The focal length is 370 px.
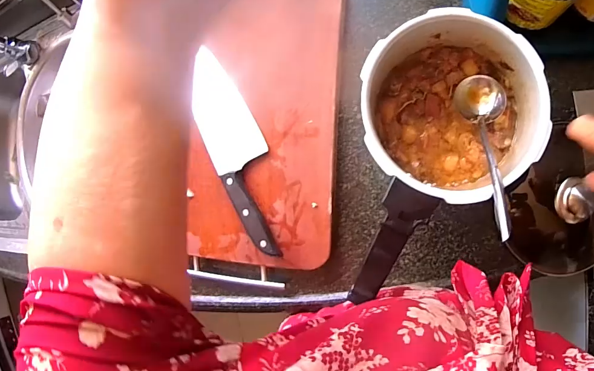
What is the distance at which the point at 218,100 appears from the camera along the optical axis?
44.0 cm

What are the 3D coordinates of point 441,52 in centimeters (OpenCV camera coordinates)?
(15.6, -14.7, 36.9)

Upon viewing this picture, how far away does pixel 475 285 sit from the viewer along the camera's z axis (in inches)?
10.20

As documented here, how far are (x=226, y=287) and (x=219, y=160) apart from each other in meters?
0.173

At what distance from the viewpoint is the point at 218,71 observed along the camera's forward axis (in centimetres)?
44.4

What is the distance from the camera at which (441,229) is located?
412 mm

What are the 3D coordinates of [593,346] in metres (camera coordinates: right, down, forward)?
(0.385, 0.255, 0.364)

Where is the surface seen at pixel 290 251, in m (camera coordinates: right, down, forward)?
(-0.010, 0.076, 0.431)

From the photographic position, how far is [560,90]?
364mm

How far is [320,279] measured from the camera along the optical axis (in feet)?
1.476

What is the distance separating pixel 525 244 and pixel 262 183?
0.347m

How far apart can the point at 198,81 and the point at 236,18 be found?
0.092 metres

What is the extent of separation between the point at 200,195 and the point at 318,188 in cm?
15.1

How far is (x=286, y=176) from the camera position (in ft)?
1.404

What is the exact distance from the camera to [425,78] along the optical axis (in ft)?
1.223

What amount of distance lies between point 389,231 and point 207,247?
0.238 m

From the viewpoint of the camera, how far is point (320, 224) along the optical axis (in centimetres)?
41.9
